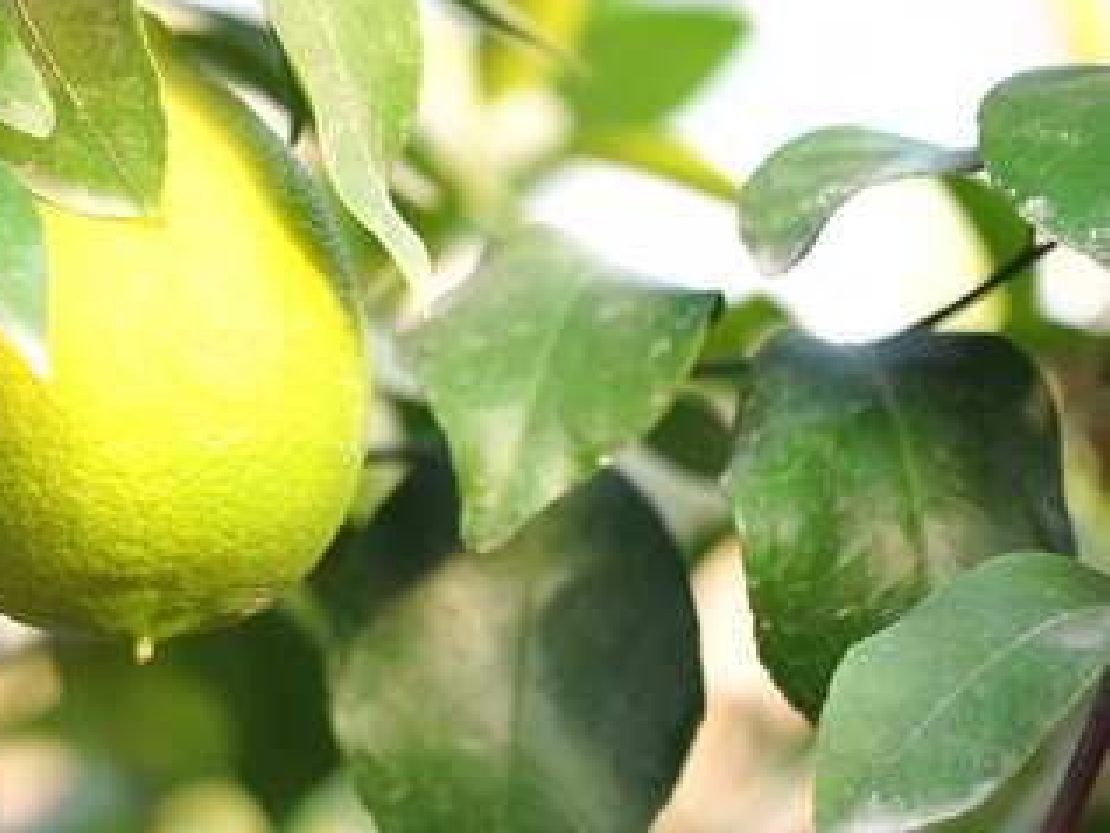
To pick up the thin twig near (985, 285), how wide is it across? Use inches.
About 0.1 in.
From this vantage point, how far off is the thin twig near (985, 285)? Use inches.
The camera is 31.1 in from the thin twig near (985, 285).
